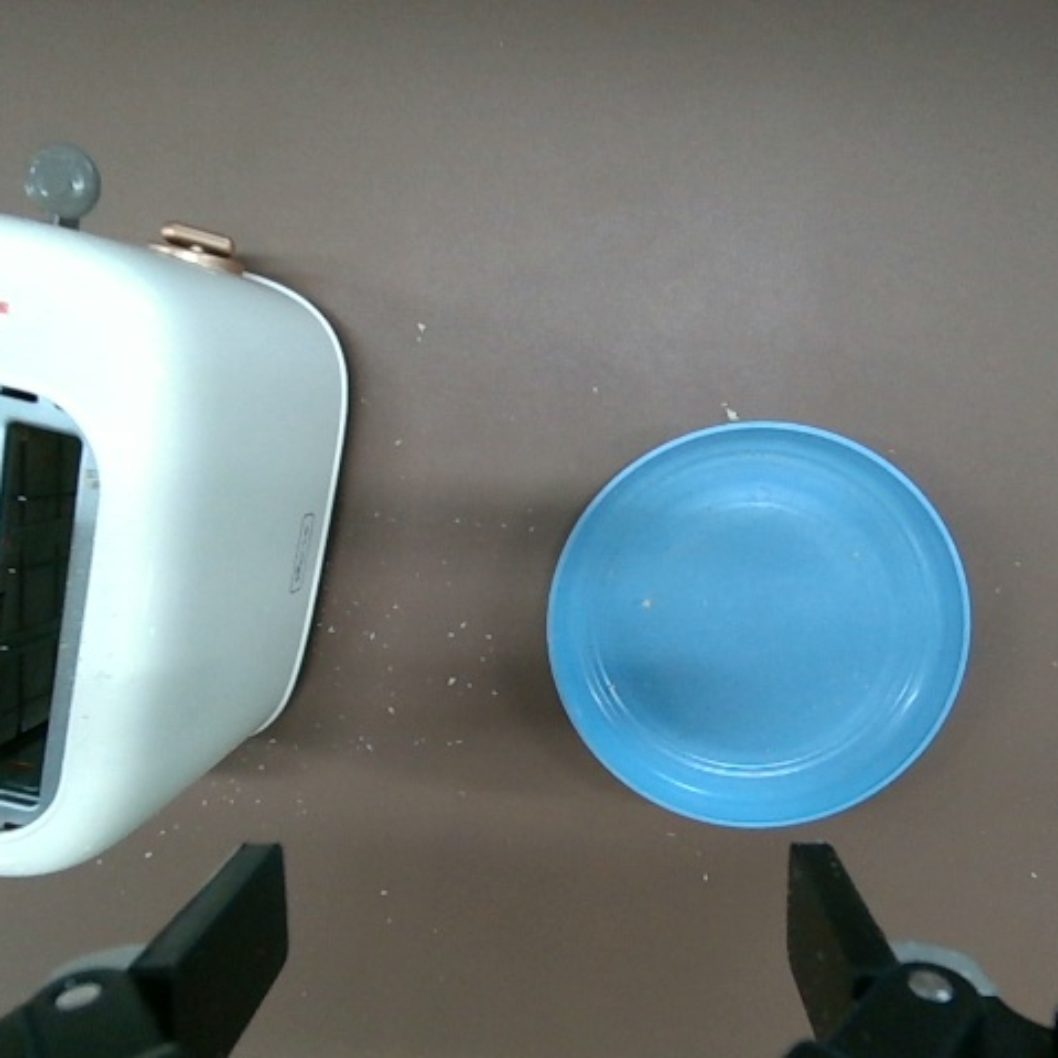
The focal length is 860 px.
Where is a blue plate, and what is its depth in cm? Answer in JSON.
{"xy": [759, 618], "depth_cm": 42.3}
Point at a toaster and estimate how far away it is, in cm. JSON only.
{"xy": [133, 406], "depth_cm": 26.5}
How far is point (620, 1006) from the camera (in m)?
0.468
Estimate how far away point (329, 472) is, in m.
0.404
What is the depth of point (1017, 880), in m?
0.446
